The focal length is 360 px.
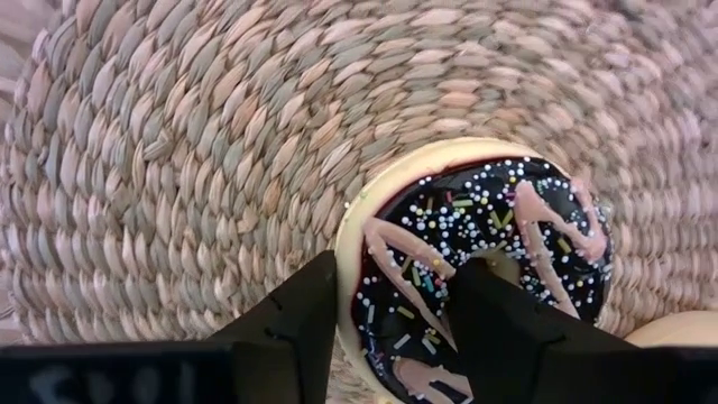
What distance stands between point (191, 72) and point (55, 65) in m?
0.035

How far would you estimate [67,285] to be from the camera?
0.357 feet

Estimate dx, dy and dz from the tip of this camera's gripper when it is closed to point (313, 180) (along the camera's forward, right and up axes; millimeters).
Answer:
(2, -25, 27)

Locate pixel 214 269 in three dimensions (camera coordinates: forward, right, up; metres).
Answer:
(0.114, -0.046, -0.020)

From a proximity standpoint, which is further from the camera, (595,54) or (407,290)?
(595,54)

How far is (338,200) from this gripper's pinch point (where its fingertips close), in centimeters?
2.7

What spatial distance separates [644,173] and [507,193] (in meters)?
0.078

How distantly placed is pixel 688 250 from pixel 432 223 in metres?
0.123

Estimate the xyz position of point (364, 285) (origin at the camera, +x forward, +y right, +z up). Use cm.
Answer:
(8.7, 0.0, -1.9)

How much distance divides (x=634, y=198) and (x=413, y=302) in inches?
3.92

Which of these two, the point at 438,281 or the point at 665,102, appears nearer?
the point at 438,281

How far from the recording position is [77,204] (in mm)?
104

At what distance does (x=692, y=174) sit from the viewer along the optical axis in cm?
13.2

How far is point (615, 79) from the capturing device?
0.118 meters

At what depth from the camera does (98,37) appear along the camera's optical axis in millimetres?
96

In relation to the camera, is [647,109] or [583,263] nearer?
[583,263]

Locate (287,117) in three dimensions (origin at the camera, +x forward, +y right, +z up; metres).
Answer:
(0.106, -0.022, 0.026)

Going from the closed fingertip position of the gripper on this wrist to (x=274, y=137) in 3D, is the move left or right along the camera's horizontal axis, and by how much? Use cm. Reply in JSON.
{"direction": "left", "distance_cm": 3.6}

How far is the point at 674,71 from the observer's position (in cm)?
12.1

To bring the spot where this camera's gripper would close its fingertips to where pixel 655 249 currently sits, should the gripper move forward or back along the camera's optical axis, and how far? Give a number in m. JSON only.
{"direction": "forward", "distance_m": 0.027}

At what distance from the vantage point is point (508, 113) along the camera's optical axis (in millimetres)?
116

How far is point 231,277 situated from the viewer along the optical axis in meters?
0.115

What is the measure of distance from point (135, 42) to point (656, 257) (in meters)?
0.190

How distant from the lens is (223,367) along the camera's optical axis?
0.114 ft

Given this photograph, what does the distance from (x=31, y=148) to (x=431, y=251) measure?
11.3 centimetres
